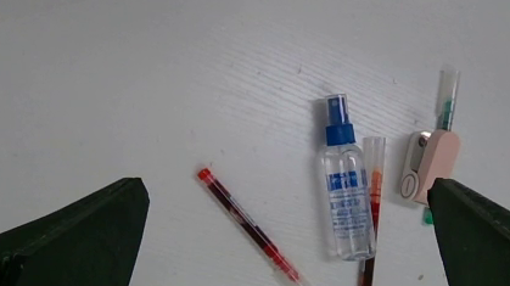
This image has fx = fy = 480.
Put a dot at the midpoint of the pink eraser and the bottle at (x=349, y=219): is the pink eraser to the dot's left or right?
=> Right
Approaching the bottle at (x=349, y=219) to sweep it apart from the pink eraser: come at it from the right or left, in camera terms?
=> Right
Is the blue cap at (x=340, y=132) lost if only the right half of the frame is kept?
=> No
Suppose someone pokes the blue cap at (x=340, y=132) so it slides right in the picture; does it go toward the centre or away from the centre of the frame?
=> Away from the centre
